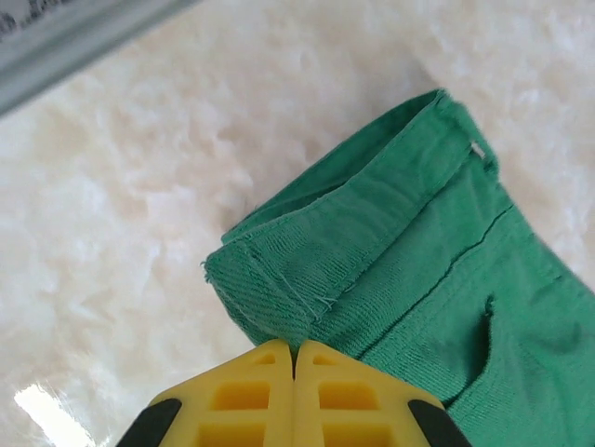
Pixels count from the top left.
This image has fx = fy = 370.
* **depth at point column 334, row 387:** 7 cm
* **which farther point column 70, row 383 or point column 421, row 90:** Point column 421, row 90
* **point column 52, row 379 camera range:** 18 cm
* **point column 28, row 68 depth from viewpoint:** 19 cm
* **point column 139, row 323 camera range:** 19 cm
* **Euclidean distance point column 421, row 90 to point column 334, row 387:** 22 cm
* **lens-to-point column 27, row 263 distance:** 18 cm
